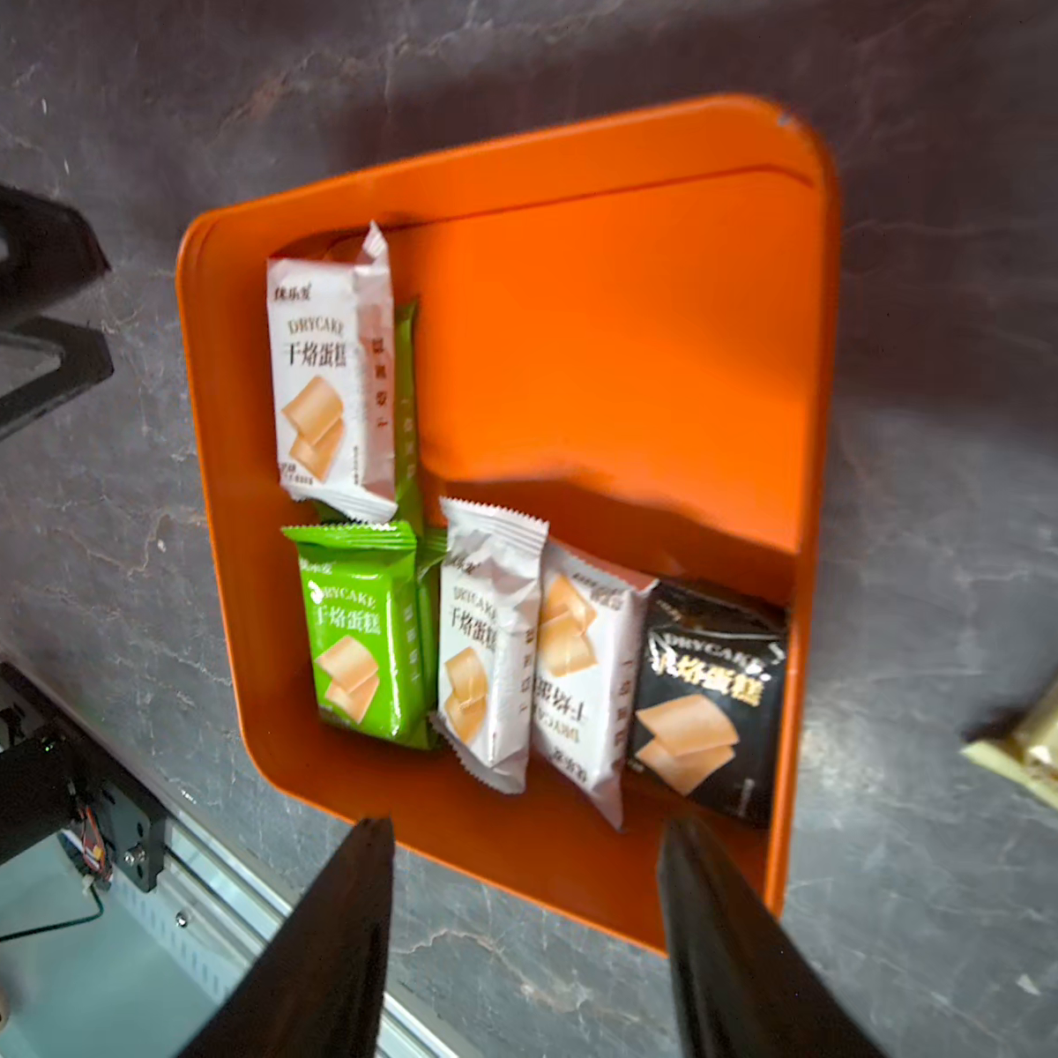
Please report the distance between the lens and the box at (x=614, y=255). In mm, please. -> It's roughly 180 millimeters from the lens.
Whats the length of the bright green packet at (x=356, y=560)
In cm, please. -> Probably 7.6 centimeters.
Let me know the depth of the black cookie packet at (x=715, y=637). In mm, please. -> The black cookie packet at (x=715, y=637) sits about 169 millimeters away.
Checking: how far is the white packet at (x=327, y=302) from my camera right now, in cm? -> Maybe 19.7 centimeters.
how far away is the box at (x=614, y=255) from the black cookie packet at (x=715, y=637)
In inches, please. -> approx 4.3 inches
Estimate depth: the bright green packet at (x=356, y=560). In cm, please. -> Its depth is about 21.6 centimeters.
